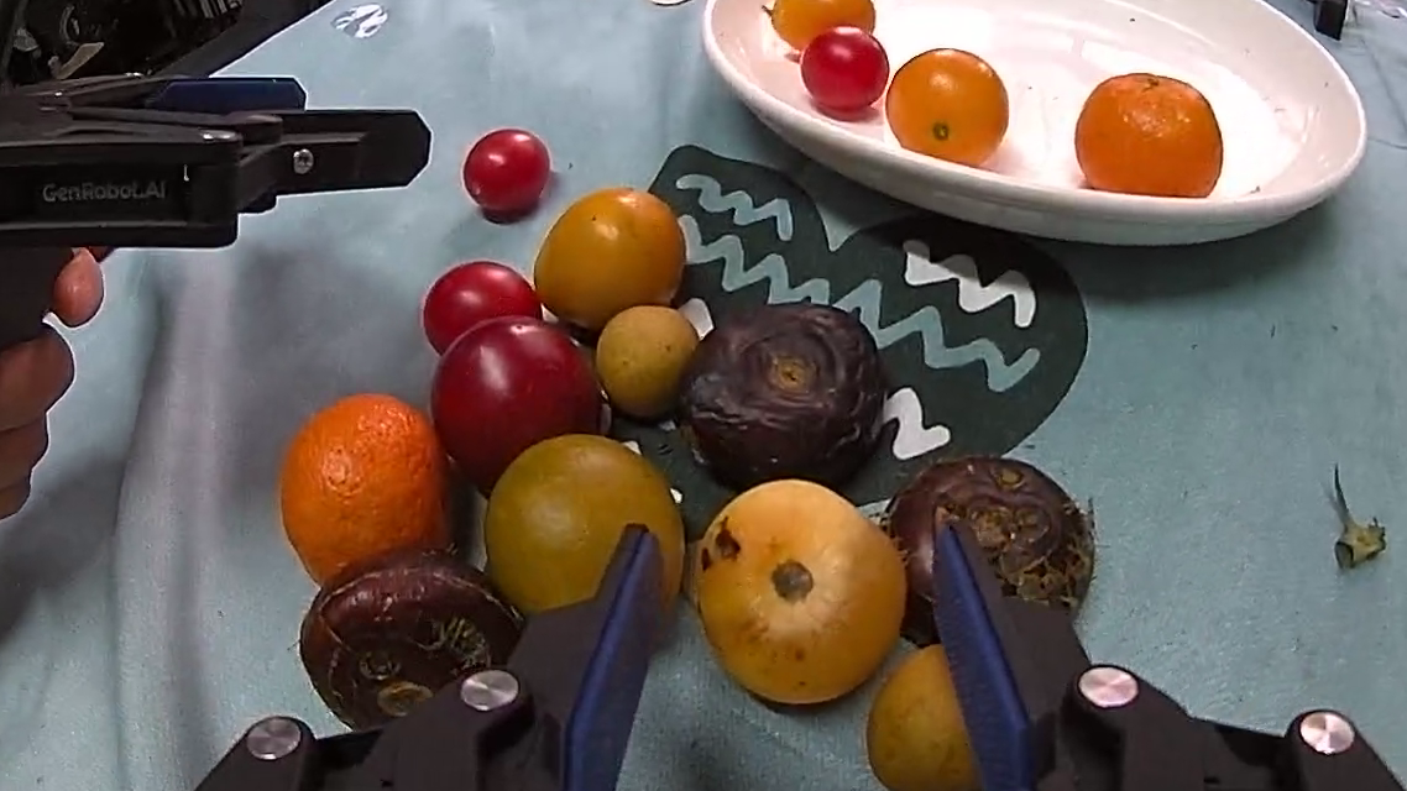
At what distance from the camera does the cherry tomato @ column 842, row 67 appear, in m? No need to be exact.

0.24m

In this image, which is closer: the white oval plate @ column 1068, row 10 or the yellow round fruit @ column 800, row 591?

the yellow round fruit

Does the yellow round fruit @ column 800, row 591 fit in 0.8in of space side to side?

no

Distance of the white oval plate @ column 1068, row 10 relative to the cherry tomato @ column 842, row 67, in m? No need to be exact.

0.16m

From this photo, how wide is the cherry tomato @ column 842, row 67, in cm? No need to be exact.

3cm

